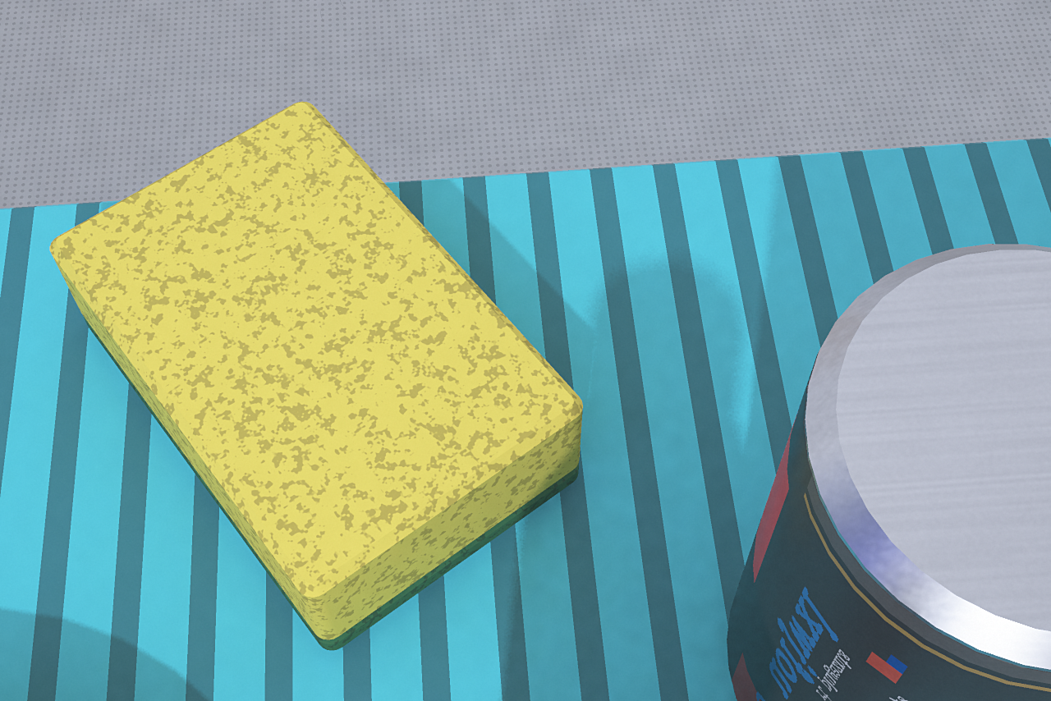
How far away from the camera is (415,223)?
327 millimetres

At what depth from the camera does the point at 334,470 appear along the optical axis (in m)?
0.294

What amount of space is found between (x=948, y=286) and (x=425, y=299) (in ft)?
0.414

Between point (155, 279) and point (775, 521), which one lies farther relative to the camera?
point (155, 279)

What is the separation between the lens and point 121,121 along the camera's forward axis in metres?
1.522

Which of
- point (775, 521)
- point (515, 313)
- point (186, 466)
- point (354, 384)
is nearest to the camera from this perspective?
point (775, 521)

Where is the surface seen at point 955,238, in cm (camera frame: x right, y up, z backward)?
(11.2, 2.9, -36.7)

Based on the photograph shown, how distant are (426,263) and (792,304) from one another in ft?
0.319

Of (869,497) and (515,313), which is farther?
(515,313)

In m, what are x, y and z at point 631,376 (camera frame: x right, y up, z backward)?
(0.026, -0.006, -0.346)

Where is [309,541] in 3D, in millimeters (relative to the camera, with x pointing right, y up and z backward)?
(-44, -39, -285)

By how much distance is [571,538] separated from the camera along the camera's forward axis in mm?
324

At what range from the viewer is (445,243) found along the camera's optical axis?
1.202ft

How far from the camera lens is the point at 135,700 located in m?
0.305

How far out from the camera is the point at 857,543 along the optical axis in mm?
208

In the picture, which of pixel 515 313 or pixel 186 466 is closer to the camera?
pixel 186 466

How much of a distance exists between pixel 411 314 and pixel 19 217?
0.125 meters

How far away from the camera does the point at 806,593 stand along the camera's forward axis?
9.16 inches

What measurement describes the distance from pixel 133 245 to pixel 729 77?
129.8cm

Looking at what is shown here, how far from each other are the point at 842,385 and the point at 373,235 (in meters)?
0.139

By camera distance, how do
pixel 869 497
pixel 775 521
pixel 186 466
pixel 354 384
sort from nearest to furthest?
pixel 869 497, pixel 775 521, pixel 354 384, pixel 186 466

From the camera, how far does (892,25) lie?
5.220 feet

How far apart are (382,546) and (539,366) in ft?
0.172
